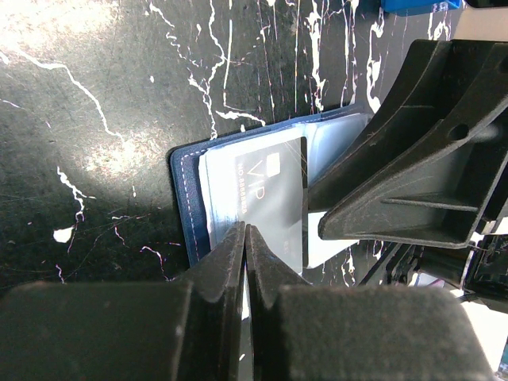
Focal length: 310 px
| end effector lateral offset to the black VIP credit card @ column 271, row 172 | 13 millimeters to the right |
| jaw tips to the black VIP credit card forward along the gripper's pointing direction | 28 millimeters |
